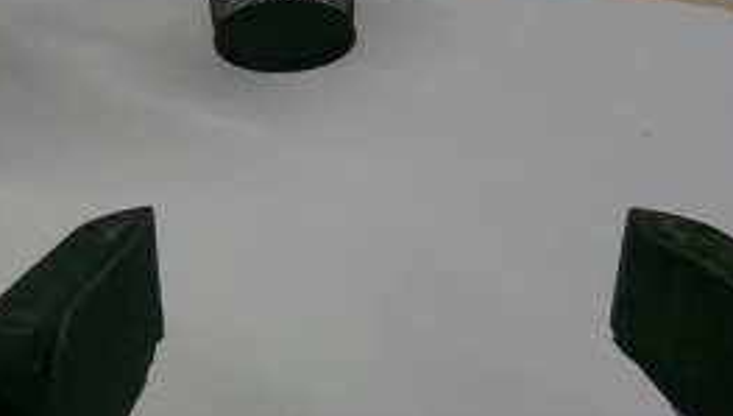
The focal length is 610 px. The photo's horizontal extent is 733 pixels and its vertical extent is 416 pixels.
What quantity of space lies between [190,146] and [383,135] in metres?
0.089

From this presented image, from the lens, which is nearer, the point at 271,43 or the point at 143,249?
the point at 143,249

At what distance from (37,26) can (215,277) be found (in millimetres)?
254

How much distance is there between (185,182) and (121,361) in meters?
0.186

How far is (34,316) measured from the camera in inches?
2.37

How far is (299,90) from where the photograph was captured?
31.1cm

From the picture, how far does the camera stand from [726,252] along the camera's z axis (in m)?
0.083

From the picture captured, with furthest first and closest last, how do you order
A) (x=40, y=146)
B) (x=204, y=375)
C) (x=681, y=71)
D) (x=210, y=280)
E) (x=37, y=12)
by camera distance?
(x=37, y=12) → (x=681, y=71) → (x=40, y=146) → (x=210, y=280) → (x=204, y=375)

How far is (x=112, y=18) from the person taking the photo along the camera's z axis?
375mm

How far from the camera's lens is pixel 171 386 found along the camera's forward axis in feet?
0.598

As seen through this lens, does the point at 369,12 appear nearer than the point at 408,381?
No

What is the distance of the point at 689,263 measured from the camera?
8.3 centimetres

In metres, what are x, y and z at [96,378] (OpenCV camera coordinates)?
(-0.032, 0.020, 0.069)

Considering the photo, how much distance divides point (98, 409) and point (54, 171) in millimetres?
219

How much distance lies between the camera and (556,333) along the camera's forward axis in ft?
0.661

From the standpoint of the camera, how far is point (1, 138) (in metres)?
0.276

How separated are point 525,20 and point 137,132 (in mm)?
239

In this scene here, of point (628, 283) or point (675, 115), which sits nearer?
point (628, 283)

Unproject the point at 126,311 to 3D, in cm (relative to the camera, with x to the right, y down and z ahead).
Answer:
(-3.2, 1.4, 7.8)

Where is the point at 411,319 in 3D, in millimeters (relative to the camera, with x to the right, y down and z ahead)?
(15, 37, 203)

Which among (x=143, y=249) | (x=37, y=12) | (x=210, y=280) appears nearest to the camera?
(x=143, y=249)

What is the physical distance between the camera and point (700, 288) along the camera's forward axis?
8.1 cm

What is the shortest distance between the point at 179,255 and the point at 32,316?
167 millimetres
